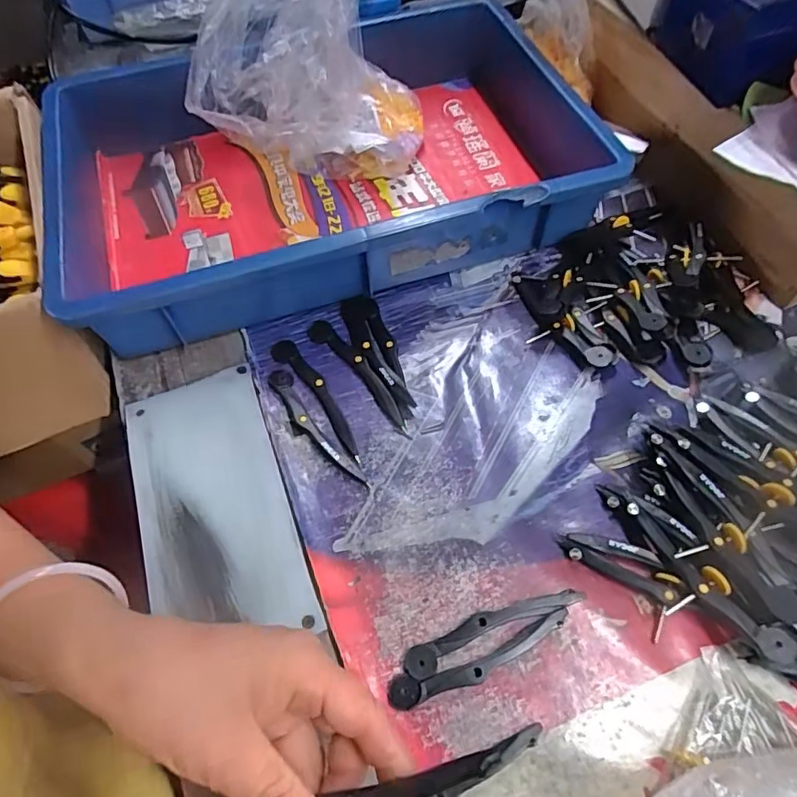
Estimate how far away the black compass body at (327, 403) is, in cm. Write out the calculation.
Edge pixels: (282, 340), (364, 486)
True span ≈ 12.3 cm
Apparent span = √((364 − 282)² + (486 − 340)²) = 167 px
Focal length ≈ 560 px
Distance = focal length × true span / apparent span = 560 × 12.3 / 167 = 41.2 cm
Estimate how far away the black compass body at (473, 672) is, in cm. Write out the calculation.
Edge pixels: (387, 699), (583, 595)
True span ≈ 12.8 cm
Apparent span = √((583 − 387)² + (699 − 595)²) = 222 px
Distance = focal length × true span / apparent span = 560 × 12.8 / 222 = 32.3 cm
